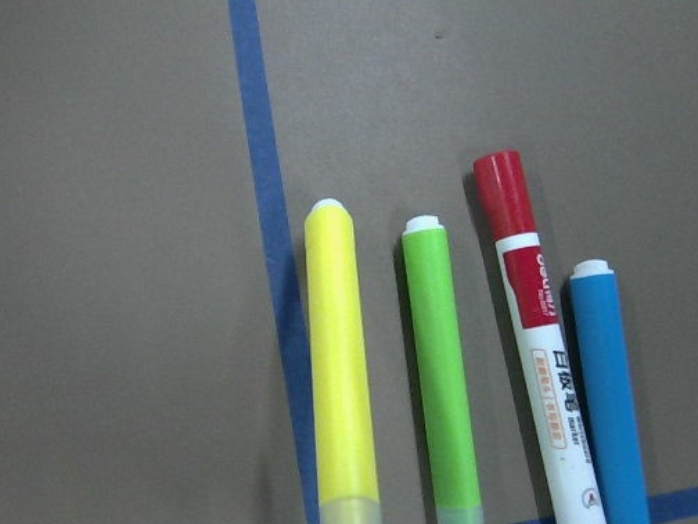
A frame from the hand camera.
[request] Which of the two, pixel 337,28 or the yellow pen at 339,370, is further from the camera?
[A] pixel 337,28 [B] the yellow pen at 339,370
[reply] [A] pixel 337,28
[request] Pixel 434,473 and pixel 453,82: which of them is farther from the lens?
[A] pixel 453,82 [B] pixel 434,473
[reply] [A] pixel 453,82
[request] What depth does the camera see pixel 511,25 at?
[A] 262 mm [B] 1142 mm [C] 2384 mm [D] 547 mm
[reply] [A] 262 mm
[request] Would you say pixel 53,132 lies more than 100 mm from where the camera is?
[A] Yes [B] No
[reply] [A] Yes
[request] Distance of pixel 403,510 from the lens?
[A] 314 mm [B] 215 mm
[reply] [B] 215 mm
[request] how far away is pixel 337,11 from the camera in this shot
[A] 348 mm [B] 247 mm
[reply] [B] 247 mm
